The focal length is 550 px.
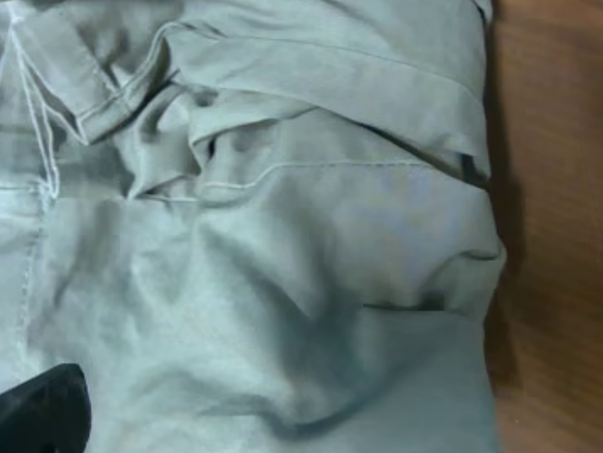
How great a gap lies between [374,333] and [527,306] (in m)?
0.057

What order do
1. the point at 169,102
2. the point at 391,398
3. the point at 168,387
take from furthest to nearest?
the point at 169,102 → the point at 168,387 → the point at 391,398

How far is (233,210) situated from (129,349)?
62 millimetres

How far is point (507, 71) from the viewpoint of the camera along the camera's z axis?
0.655ft

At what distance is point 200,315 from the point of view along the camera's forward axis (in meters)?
0.178

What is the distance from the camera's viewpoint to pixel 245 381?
172 mm

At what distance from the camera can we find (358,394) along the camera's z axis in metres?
0.162

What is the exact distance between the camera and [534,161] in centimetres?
19.1

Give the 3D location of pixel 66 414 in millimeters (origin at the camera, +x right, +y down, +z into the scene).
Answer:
(-38, 31, 94)

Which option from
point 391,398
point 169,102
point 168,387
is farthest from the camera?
point 169,102

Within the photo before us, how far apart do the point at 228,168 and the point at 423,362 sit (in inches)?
3.52

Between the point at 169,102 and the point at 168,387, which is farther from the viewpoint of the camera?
the point at 169,102

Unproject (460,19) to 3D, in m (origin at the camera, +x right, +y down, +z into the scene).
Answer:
(0.056, -0.073, 0.187)

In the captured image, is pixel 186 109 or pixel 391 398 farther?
pixel 186 109

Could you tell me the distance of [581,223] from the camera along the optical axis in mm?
184

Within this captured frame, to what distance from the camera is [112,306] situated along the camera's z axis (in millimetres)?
198

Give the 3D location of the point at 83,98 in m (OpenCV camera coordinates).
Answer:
(-0.079, -0.047, 0.207)

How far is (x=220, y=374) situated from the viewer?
0.177 metres

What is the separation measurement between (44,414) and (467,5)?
0.586ft

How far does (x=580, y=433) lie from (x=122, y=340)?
6.17 inches

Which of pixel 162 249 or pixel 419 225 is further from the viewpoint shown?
pixel 162 249

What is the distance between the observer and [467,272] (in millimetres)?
173

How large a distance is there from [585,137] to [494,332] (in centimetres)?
7.8
